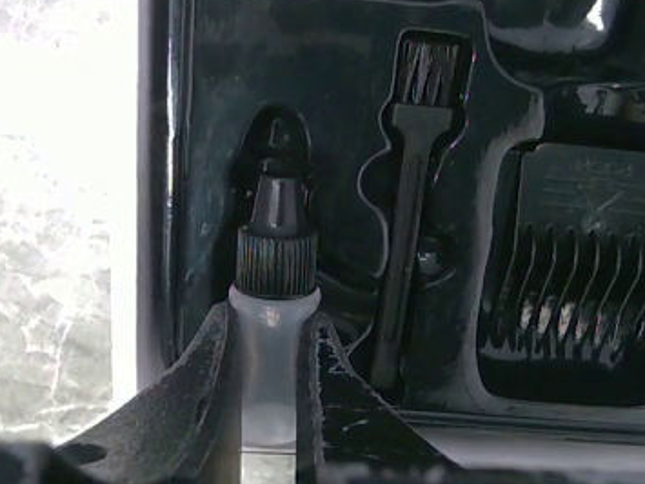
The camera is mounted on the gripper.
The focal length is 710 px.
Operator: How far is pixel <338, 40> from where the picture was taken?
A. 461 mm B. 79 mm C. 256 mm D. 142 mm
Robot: D. 142 mm
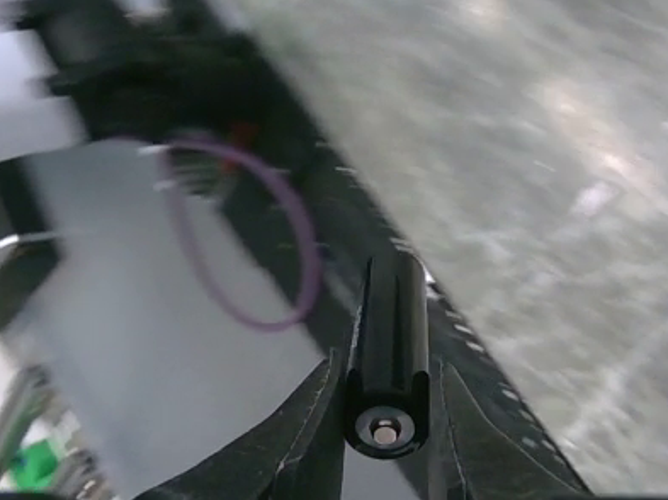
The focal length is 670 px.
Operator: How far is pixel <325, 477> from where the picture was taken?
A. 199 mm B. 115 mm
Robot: B. 115 mm
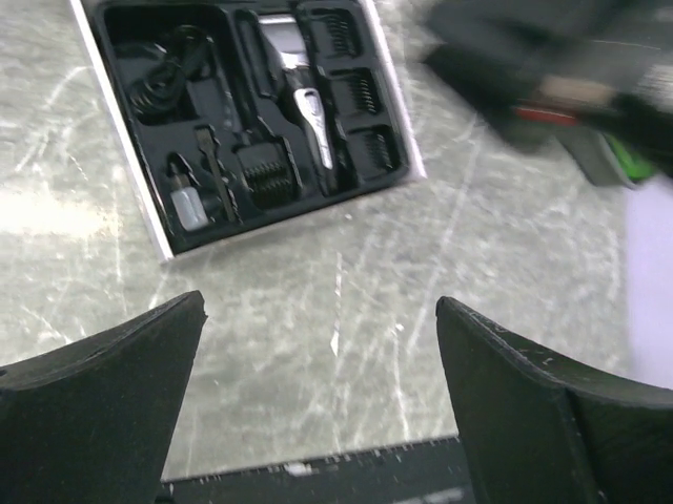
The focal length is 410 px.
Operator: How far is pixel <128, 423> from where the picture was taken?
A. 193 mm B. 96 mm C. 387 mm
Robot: B. 96 mm
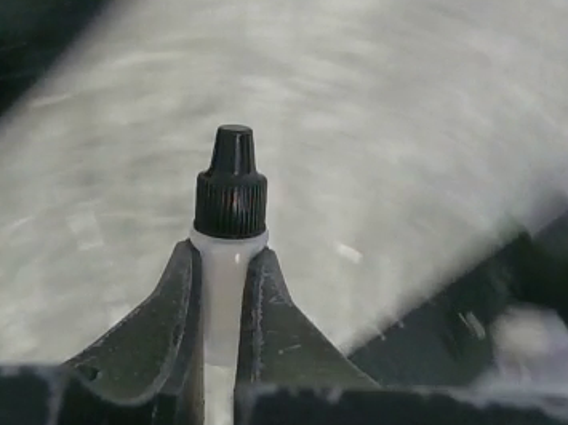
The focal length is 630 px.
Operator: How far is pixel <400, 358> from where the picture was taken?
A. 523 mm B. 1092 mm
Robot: A. 523 mm
